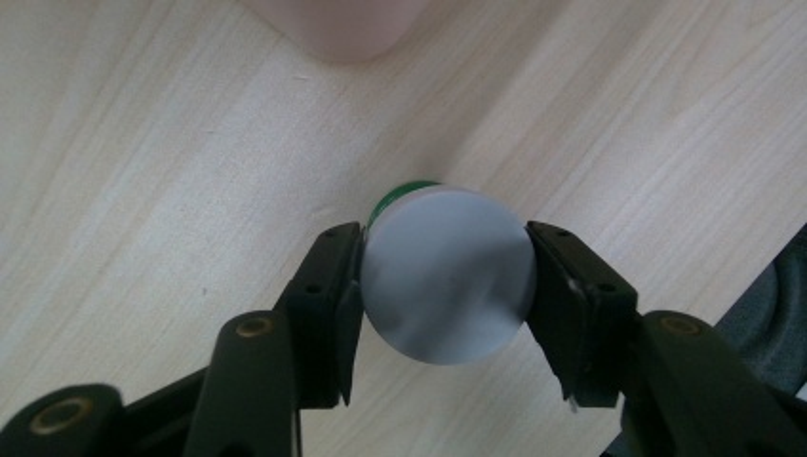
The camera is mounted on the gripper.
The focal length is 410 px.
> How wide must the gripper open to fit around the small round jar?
About 1.5 in across.
